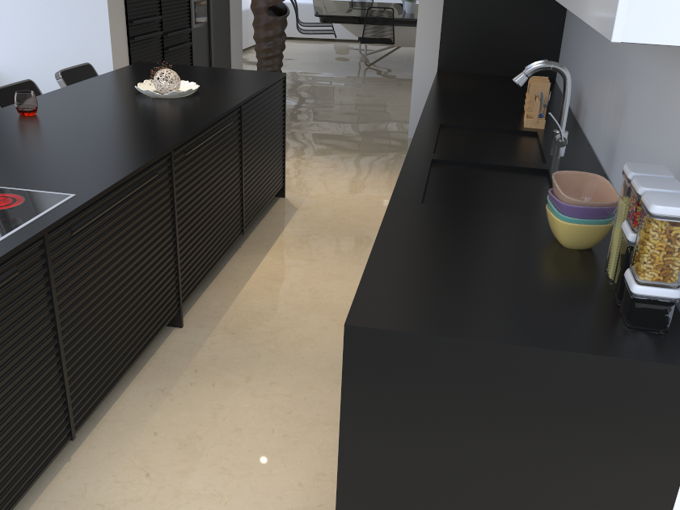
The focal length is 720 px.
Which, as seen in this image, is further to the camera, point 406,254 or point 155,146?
point 155,146

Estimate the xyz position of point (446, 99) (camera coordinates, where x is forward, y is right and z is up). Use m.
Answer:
(4.13, 0.62, 0.90)

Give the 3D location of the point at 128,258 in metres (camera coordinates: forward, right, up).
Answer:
(2.69, -0.79, -0.01)

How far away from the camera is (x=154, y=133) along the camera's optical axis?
315cm

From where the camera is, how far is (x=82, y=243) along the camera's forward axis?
235 cm

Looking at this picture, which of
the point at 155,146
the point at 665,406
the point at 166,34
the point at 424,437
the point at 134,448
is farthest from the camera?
the point at 166,34

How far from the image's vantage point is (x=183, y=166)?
3.14 m

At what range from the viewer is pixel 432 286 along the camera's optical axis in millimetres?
1861

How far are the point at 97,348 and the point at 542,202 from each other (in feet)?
5.48

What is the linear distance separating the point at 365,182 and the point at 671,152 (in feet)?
11.4

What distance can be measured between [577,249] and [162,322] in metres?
1.80

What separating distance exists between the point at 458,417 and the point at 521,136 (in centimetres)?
208

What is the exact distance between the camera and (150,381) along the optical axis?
115 inches

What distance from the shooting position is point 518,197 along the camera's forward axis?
8.56ft

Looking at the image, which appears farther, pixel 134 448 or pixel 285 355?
pixel 285 355

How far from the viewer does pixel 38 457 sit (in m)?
2.22

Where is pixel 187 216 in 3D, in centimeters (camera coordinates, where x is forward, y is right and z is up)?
(326, -69, 18)

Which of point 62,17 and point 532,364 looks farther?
point 62,17

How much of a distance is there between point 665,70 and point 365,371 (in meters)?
1.35

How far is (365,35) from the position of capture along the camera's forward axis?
991cm

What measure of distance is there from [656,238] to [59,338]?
68.9 inches

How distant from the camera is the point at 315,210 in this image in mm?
4816

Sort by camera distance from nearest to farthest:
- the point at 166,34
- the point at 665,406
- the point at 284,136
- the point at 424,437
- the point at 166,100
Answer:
the point at 665,406 → the point at 424,437 → the point at 166,100 → the point at 284,136 → the point at 166,34
